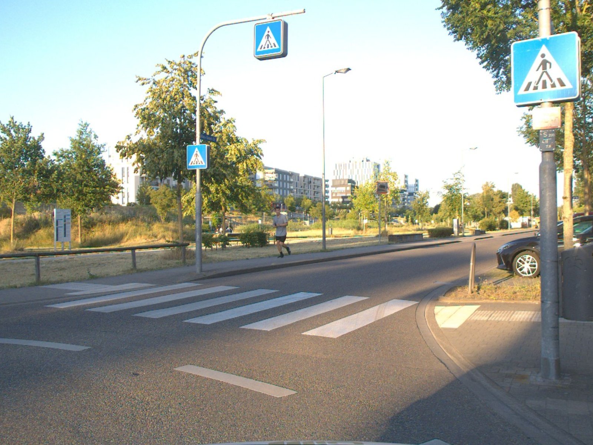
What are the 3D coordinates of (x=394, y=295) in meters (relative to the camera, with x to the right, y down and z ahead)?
(1.96, 1.40, 12.08)

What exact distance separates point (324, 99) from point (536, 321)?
18.1 meters

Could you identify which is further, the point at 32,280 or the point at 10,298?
the point at 32,280

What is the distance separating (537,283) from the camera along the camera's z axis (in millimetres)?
13936

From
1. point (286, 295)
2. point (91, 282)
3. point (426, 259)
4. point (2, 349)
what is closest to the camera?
point (2, 349)

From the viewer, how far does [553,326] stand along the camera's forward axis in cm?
828

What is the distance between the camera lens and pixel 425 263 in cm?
2074

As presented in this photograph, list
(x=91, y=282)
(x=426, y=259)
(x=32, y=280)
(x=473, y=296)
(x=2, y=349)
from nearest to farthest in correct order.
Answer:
(x=2, y=349)
(x=473, y=296)
(x=91, y=282)
(x=32, y=280)
(x=426, y=259)

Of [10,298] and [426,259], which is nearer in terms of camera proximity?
[10,298]

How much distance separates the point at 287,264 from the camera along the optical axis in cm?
1849

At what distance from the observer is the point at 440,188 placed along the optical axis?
246 ft

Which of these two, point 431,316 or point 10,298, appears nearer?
point 431,316

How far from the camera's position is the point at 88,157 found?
40.5 metres

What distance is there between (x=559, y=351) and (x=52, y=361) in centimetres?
570

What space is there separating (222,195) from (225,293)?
18805mm

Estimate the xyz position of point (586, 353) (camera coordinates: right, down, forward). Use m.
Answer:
(3.22, 1.38, 6.73)

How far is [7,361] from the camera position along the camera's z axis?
21.2 ft

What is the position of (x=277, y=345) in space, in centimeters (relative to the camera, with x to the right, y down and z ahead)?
(-23, 143, 734)

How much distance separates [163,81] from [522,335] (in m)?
15.2

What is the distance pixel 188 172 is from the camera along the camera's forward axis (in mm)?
18592

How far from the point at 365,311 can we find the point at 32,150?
2626 centimetres

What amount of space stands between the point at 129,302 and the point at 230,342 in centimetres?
398

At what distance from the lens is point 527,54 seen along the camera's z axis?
5.89 metres
